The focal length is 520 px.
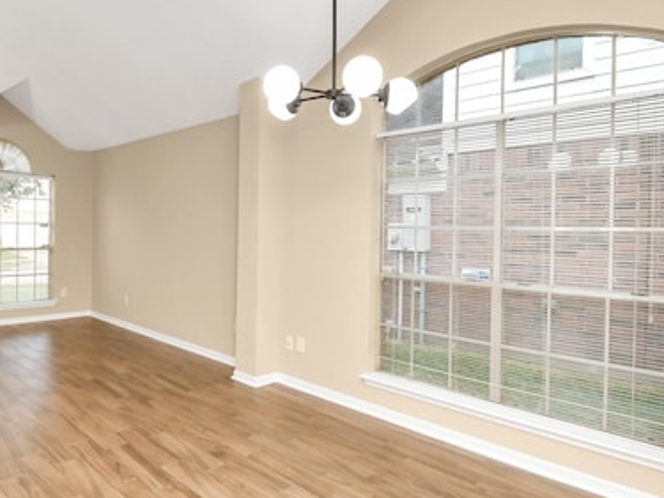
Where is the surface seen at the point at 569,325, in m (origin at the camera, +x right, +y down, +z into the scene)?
(1.32, 0.43, 3.25)

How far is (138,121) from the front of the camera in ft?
18.8

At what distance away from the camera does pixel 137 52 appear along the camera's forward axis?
447cm

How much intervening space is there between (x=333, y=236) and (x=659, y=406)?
223 cm

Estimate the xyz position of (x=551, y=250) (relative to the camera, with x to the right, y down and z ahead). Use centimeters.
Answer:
(125, 1, 329)

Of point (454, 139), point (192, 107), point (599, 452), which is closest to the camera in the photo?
point (599, 452)

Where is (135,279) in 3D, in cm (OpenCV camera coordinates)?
(-252, 39, 632)

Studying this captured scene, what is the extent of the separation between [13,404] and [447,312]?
127 inches

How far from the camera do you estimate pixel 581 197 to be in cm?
319

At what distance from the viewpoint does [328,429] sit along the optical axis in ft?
11.9

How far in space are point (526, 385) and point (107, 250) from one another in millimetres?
5558

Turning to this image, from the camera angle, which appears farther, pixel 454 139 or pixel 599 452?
pixel 454 139

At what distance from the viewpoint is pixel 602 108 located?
10.2 ft

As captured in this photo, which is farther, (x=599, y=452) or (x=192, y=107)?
(x=192, y=107)

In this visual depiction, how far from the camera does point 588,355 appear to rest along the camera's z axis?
319 centimetres

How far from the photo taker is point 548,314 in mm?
3315

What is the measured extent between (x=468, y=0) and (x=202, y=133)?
2.99 meters

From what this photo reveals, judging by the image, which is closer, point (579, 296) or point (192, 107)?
point (579, 296)

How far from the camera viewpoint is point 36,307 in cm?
658

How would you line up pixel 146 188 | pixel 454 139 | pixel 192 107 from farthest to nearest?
pixel 146 188, pixel 192 107, pixel 454 139

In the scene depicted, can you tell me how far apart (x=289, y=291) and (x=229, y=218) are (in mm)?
1108

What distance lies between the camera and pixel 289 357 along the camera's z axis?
454 cm

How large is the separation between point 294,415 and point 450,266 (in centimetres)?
154
